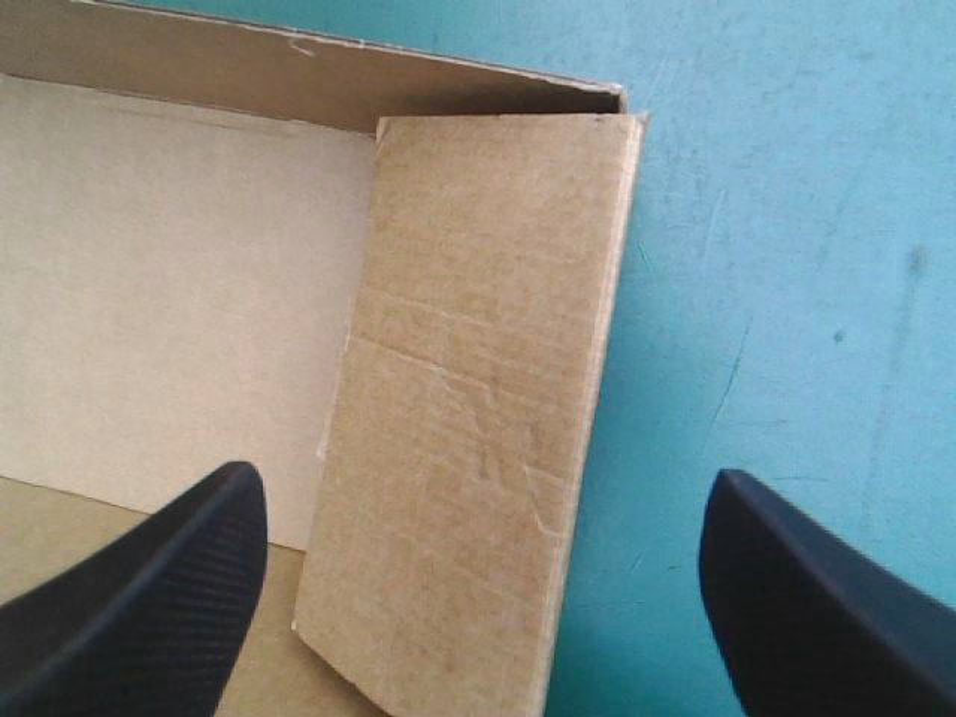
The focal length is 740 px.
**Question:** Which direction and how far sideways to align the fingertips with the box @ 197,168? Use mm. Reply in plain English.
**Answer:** It's 120 millimetres to the left.

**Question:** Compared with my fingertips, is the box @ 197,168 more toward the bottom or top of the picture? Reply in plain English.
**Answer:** The box @ 197,168 is nearer the top of the picture than the fingertips.

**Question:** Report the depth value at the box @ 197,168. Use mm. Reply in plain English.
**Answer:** It's roughly 314 millimetres from the lens.

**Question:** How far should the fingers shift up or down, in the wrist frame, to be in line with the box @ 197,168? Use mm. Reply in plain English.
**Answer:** About 24 millimetres up.

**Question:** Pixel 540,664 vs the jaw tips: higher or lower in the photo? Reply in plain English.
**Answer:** In the photo, pixel 540,664 appears lower than the jaw tips.

